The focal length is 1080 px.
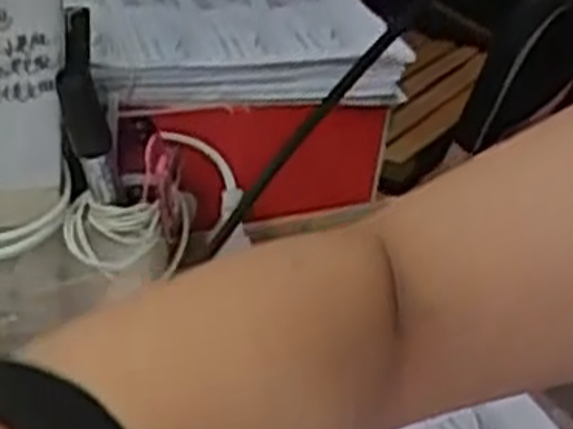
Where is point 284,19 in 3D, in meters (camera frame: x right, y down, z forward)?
(-0.001, -0.103, 0.572)

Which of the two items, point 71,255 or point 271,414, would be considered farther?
point 71,255

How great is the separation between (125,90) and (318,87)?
0.096 metres

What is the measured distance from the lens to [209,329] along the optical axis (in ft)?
0.912

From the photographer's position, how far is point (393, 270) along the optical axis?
0.319 metres

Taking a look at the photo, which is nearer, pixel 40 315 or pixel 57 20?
pixel 57 20

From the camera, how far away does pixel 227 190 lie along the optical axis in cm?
50.9

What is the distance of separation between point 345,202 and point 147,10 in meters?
0.149

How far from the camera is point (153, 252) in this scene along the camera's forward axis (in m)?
0.474

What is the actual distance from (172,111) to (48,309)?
113mm

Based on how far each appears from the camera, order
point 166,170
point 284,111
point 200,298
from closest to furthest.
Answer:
point 200,298, point 166,170, point 284,111

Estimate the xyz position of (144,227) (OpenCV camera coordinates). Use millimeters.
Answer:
(-61, 6, 461)

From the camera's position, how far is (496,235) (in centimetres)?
31.8

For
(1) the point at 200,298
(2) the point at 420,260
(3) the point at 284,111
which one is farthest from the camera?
(3) the point at 284,111

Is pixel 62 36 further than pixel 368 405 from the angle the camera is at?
Yes

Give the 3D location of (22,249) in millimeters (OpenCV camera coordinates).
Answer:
(-112, 15, 455)

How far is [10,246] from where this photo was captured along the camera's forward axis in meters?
0.453

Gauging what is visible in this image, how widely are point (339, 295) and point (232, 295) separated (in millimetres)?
33

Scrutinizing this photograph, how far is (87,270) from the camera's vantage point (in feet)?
1.548

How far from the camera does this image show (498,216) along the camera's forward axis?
0.319 metres

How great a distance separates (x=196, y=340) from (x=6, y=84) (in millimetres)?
188

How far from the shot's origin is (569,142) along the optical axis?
1.035ft

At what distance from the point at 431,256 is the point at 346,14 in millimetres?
294
